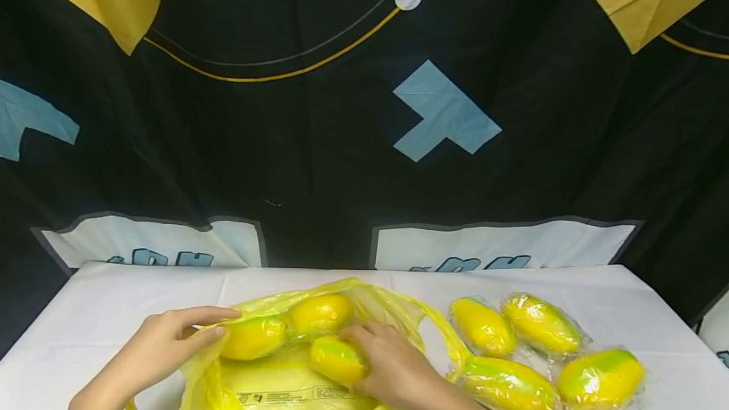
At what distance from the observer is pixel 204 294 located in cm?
65.0

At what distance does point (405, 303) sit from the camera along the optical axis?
494 millimetres

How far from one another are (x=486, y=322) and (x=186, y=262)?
0.500 metres

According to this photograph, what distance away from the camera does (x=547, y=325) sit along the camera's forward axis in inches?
22.44

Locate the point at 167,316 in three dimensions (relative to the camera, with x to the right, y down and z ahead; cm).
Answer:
(-19.8, 12.5, 39.3)

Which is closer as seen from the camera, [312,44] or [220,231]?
[312,44]

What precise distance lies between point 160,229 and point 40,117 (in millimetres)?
238

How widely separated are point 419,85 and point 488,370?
0.378 metres

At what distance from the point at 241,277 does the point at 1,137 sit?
40.2cm

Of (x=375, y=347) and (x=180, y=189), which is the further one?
(x=180, y=189)

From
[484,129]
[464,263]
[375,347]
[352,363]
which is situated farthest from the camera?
[464,263]

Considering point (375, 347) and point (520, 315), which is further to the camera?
point (520, 315)

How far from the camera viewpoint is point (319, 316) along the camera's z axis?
0.549 meters

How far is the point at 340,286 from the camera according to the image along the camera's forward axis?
1.583ft

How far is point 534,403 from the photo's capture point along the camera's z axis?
1.550 feet

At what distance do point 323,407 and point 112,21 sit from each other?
0.566 metres

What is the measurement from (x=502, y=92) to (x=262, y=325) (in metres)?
0.440

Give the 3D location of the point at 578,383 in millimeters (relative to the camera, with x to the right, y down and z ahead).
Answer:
(250, 235, 501)

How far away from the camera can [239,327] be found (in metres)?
0.496

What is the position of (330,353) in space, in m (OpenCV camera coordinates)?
(-0.042, 0.206, 0.502)

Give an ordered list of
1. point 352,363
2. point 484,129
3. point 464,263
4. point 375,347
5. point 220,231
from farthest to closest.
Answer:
1. point 464,263
2. point 220,231
3. point 484,129
4. point 352,363
5. point 375,347

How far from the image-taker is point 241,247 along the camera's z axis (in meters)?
0.693

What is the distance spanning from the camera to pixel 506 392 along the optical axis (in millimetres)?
475
